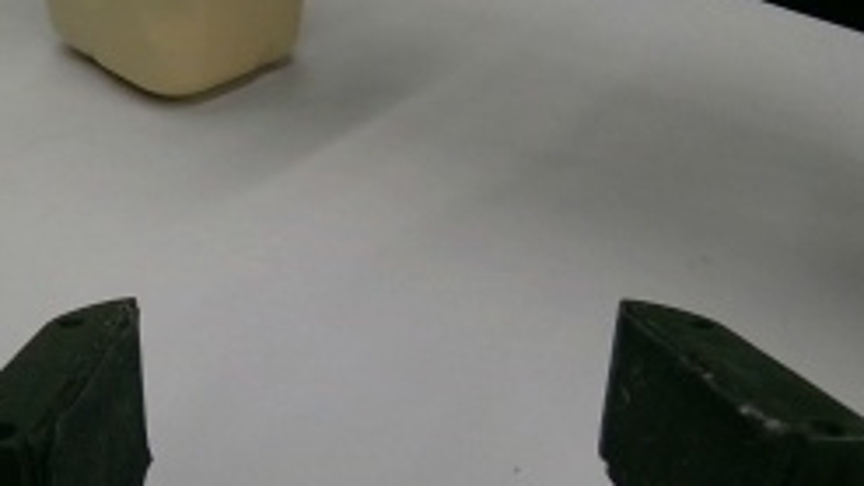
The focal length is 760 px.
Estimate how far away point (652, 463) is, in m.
0.09
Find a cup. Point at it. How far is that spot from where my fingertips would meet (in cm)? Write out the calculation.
Where the fingertips would meet: pixel (362, 320), depth ~ 10.8 cm
Cup: pixel (173, 1), depth ~ 25.5 cm
Forward = object depth - fingertip depth = 25.5 - 10.8 = 14.7 cm
Right of the fingertips ~ -5.7 cm
Down from the fingertips ~ -11.4 cm
Straight-line distance = sqrt(forward**2 + right**2 + down**2) = sqrt(14.7**2 + (-5.7)**2 + (-11.4)**2) = 19.5 cm
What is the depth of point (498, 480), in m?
0.19
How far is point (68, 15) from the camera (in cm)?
28.8
